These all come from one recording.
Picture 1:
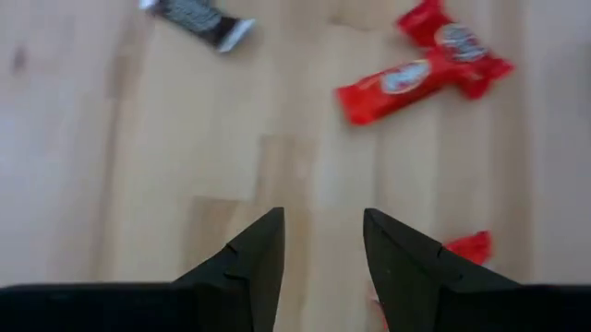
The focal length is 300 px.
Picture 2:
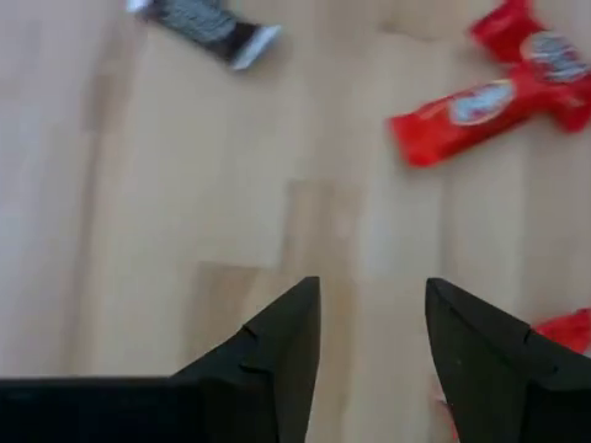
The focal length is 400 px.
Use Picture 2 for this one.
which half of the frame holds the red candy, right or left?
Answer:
right
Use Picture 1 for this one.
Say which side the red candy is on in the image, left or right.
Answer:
right
